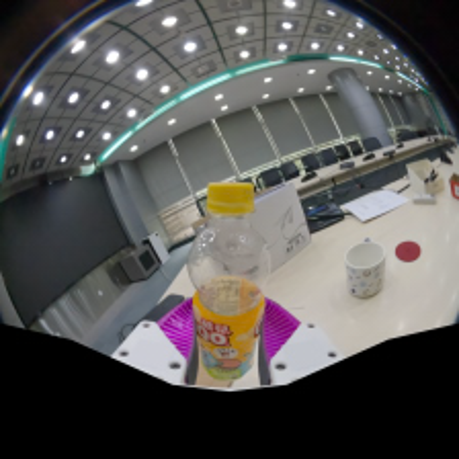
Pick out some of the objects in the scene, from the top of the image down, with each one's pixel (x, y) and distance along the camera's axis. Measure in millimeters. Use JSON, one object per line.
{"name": "black office chair", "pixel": [355, 148], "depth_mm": 4661}
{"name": "black office chair", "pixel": [341, 150], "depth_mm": 4679}
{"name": "black office chair", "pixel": [328, 158], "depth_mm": 4644}
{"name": "black office chair", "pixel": [310, 162], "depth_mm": 4590}
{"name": "black office chair", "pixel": [289, 171], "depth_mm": 4812}
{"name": "black office chair", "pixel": [271, 177], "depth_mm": 4701}
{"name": "white box", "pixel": [279, 220], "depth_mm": 518}
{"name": "white box", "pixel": [156, 242], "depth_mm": 3985}
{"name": "black screen", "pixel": [146, 261], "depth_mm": 3507}
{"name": "white patterned mug", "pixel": [365, 263], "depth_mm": 311}

